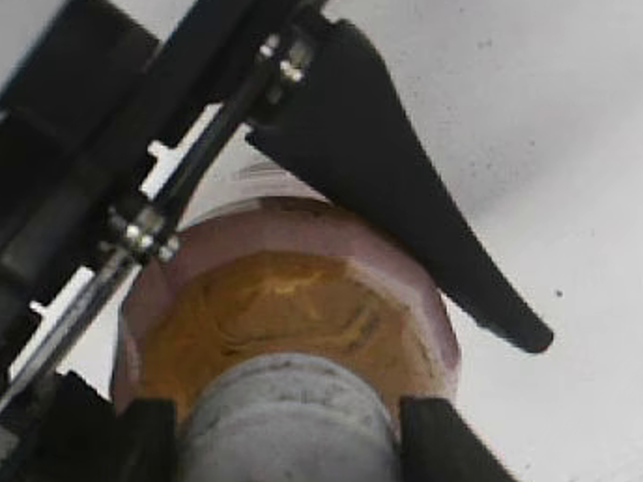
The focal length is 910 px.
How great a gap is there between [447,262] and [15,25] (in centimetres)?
10.2

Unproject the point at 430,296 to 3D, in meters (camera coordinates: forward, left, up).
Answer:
(0.154, -0.018, -0.009)

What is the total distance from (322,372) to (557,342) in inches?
9.09

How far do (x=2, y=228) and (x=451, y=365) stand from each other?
77mm

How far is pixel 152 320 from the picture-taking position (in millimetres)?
145

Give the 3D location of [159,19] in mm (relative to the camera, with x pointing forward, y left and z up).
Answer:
(305, 53, 73)

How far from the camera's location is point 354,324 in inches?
5.49

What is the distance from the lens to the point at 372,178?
155 mm

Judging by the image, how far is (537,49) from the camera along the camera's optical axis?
31.3cm

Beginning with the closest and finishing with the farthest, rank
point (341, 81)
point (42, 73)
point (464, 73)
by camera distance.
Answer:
point (42, 73) < point (341, 81) < point (464, 73)

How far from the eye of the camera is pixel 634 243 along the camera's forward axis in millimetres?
323

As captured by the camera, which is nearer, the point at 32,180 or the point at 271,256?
the point at 32,180

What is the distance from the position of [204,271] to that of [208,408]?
0.125ft

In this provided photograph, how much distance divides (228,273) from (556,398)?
217mm

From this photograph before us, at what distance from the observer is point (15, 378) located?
156mm

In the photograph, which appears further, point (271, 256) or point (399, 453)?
point (271, 256)

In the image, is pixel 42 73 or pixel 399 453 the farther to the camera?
pixel 42 73

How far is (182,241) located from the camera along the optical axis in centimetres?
15.3

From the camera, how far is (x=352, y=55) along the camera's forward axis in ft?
0.482

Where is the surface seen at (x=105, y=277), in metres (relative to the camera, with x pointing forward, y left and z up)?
(0.155, 0.037, -0.006)

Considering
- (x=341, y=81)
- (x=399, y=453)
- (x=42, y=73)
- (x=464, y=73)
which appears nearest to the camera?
(x=399, y=453)

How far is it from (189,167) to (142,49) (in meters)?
0.023

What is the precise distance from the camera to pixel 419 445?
0.335ft
